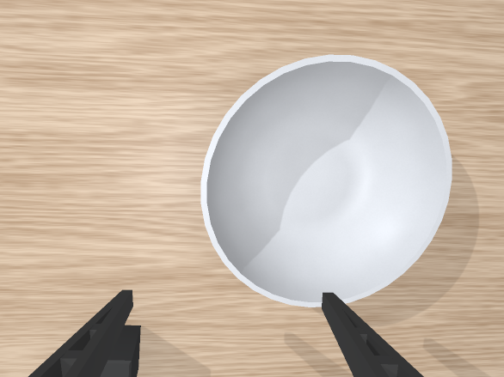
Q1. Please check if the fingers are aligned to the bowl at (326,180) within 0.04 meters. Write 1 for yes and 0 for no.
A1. 0

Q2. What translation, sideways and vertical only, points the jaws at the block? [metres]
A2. left 0.06, then down 0.06

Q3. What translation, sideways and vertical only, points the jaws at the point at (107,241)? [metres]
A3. left 0.07, then up 0.00

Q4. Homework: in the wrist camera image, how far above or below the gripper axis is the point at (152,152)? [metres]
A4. up 0.06

